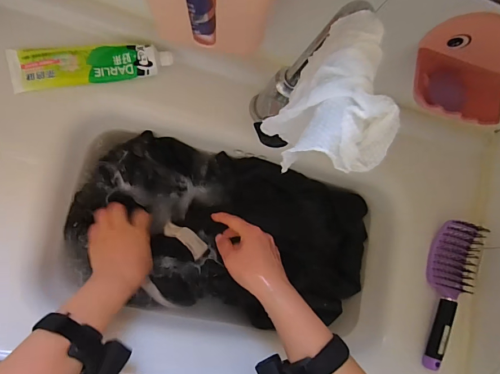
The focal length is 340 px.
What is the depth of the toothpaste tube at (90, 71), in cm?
45.2
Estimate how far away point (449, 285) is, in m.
0.539
